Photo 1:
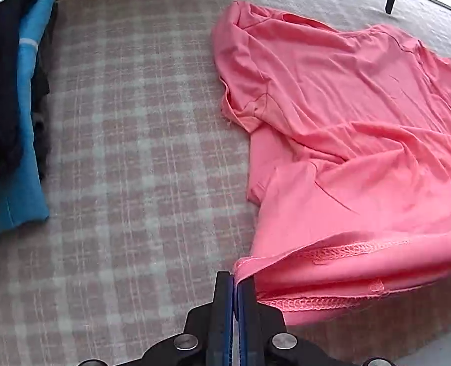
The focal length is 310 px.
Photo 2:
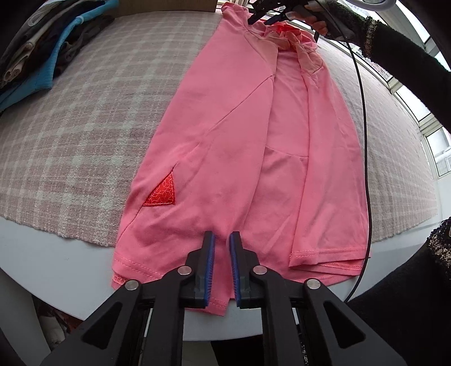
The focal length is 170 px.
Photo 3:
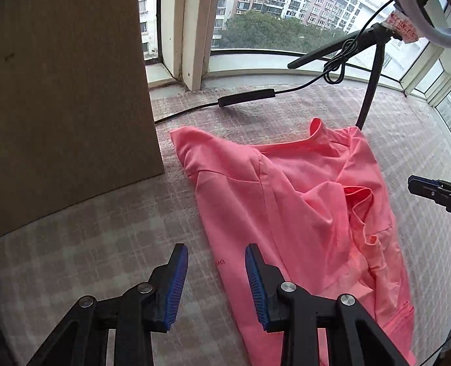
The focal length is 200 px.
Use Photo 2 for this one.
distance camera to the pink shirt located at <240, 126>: 0.15 m.
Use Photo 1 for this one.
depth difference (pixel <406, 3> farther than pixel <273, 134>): 0.22 m.
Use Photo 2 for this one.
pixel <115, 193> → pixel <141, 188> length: 0.03 m.
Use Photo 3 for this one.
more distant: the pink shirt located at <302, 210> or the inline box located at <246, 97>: The inline box.
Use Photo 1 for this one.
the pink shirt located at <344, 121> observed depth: 0.32 m.
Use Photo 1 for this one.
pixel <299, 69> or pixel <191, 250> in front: Pixel <191, 250>.
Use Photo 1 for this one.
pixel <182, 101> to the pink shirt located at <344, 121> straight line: 0.18 m.
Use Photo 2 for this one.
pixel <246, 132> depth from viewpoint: 0.15 m.
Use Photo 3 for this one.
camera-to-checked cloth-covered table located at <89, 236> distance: 0.18 m.
